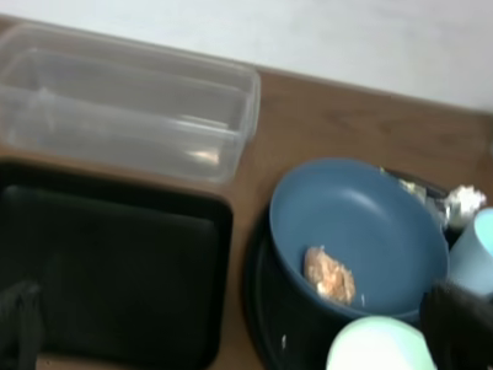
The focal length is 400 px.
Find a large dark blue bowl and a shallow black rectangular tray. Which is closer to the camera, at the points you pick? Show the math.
Large dark blue bowl: at (344, 209), depth ≈ 50.4 cm
Shallow black rectangular tray: at (119, 244), depth ≈ 42.6 cm
Compare the depths: 42.6 < 50.4
Answer: shallow black rectangular tray
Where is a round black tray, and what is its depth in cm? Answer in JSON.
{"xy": [291, 327], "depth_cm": 39.4}
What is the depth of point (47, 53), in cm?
52.8
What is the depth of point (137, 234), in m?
0.437
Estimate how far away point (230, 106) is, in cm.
54.9
